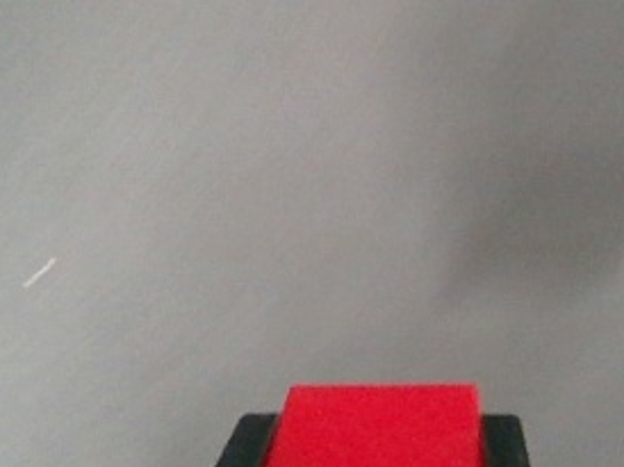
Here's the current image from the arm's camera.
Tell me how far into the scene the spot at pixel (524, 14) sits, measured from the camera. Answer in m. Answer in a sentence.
The camera sees the spot at pixel (524, 14) at a depth of 0.201 m.
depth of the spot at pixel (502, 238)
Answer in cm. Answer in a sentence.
In camera coordinates, the spot at pixel (502, 238) has a depth of 21.9 cm.
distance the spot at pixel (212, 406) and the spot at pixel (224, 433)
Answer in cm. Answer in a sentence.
Taking depth into account, the spot at pixel (212, 406) and the spot at pixel (224, 433) are 0.8 cm apart.
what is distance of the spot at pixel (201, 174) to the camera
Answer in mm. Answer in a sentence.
Measured from the camera, the spot at pixel (201, 174) is 219 mm away.
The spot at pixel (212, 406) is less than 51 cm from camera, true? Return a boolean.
true
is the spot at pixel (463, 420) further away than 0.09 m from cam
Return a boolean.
true
